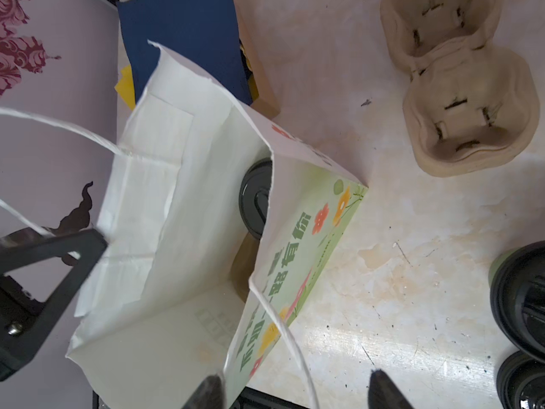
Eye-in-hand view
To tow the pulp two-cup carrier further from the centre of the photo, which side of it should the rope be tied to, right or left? Right.
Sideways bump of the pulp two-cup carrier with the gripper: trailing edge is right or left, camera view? Left.
